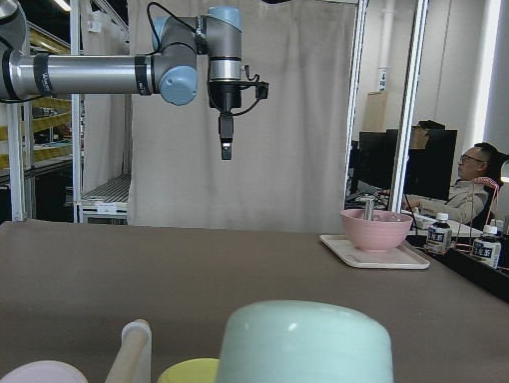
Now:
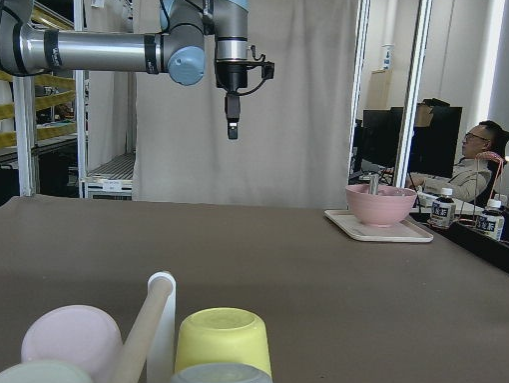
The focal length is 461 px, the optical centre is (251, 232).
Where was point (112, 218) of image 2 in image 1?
[104, 244]
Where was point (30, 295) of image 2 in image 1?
[14, 329]
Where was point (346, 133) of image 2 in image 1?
[342, 155]
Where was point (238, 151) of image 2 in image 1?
[233, 173]
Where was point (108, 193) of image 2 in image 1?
[103, 216]
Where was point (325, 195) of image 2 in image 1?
[322, 218]
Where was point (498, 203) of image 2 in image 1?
[494, 229]
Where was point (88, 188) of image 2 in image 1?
[82, 211]
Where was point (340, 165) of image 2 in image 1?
[336, 187]
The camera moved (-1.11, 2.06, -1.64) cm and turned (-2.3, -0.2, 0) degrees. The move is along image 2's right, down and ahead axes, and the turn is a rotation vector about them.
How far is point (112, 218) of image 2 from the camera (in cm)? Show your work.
Match in image 1: (104, 244)
Lens distortion: small
With the camera's turn undone = (104, 244) rotated by (2.3, 0.2, 0) degrees = (106, 225)
Parallax in y = 225 - 218 = 7 px, too small to triangulate
Depth by eye ~ 121.9 cm
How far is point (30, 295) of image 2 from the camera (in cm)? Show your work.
Match in image 1: (14, 329)
Lens distortion: small
With the camera's turn undone = (14, 329) rotated by (2.3, 0.2, 0) degrees = (18, 310)
Parallax in y = 310 - 295 = 15 px
Pixels from centre = 310 - 232 = 78 px
Depth = (focal length * move down - pixels from centre * move ahead) / parallax = (461 * 2.06 - 78 * (-1.64)) / 15 = (949.66 - (-127.92)) / 15 = 1077.58 / 15 = 71.8 cm
